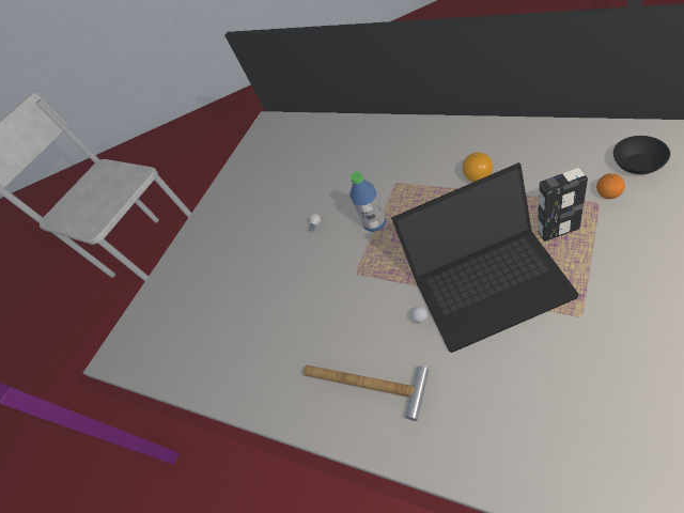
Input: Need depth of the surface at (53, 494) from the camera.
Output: 75.3 inches
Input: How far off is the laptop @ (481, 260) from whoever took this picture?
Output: 43.2 inches
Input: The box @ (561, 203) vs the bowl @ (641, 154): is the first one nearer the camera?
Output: yes
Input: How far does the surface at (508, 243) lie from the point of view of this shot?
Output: 43.4 inches
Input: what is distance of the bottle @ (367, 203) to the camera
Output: 46.6 inches
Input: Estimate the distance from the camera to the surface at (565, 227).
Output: 41.6 inches
